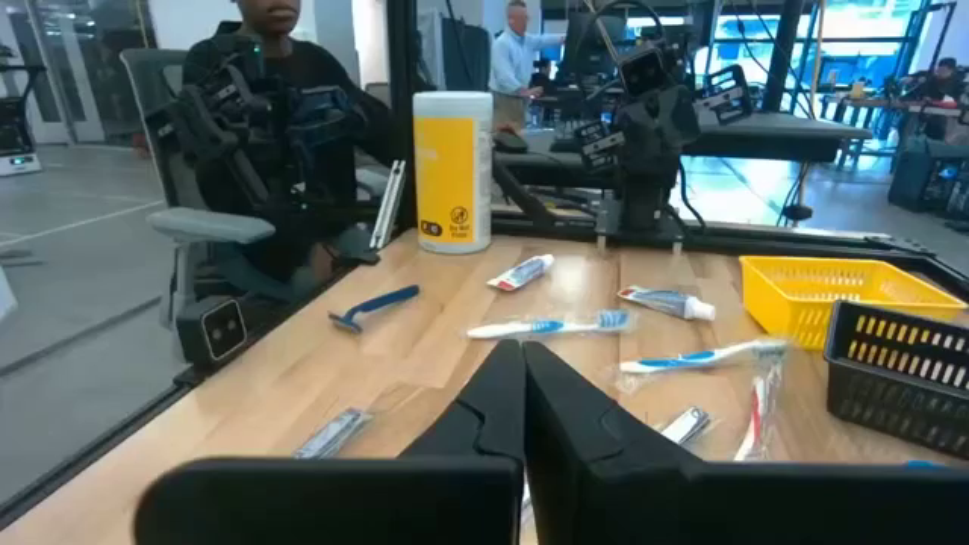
Q1. How much does the wrist need to advance for the fingertips to be even with the toothbrush at [613, 320]?
A1. 36 cm

Q2. Horizontal alignment with the toothbrush at [613, 320] requires moving which way, left or right?
A2. right

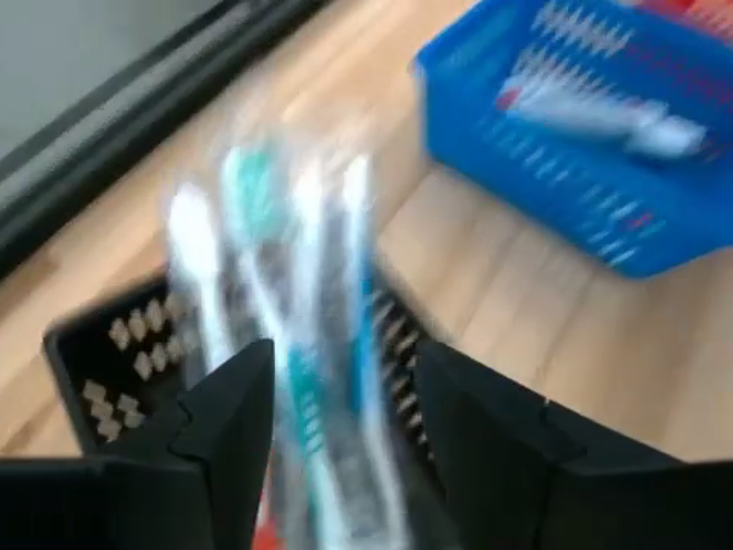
Q3. How much does the wrist need to advance for the fingertips to be even with the toothbrush at [193, 229]?
A3. 5 cm

Q4. Horizontal alignment with the toothbrush at [193, 229] requires moving which way, left or right?
A4. left

